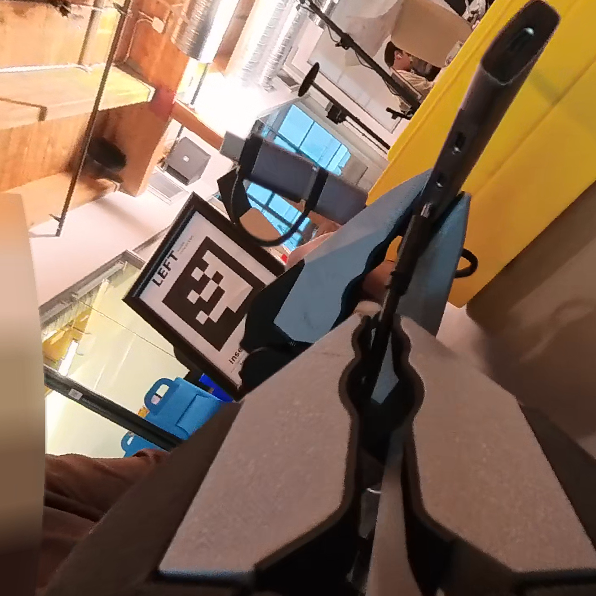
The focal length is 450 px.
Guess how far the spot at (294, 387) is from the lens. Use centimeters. 10.0 cm
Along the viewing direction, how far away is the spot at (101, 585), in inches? 2.5 in
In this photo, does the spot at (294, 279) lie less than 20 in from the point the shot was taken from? yes
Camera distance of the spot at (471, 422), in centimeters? 8.3 cm
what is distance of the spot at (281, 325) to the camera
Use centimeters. 21.9 cm
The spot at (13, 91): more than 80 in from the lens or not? yes
